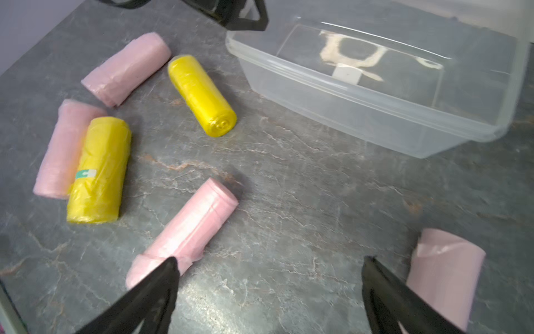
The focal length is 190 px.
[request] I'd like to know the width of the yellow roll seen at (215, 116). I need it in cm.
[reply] 4.7 cm.
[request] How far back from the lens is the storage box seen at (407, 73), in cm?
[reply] 28.7 cm.
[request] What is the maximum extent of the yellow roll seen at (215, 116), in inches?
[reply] 5.3 in.
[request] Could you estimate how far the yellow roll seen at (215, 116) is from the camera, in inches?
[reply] 10.0 in.
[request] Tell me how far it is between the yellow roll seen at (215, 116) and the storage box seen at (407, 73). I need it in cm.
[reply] 29.4 cm.
